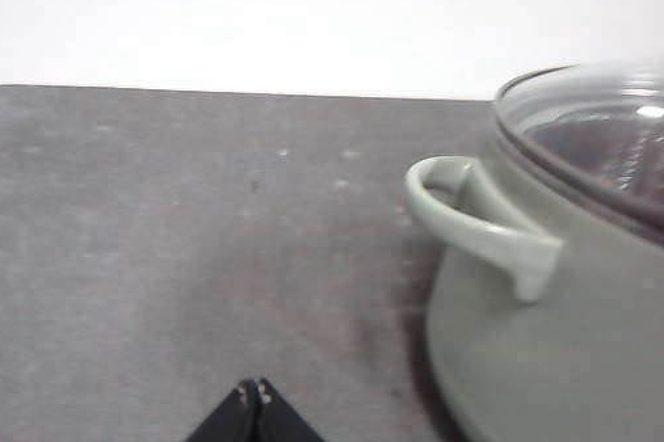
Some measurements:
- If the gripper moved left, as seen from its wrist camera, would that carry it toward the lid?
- no
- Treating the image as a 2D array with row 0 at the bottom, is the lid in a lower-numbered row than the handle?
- no
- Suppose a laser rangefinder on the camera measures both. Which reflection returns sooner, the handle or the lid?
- the handle
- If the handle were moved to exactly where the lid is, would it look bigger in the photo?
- no
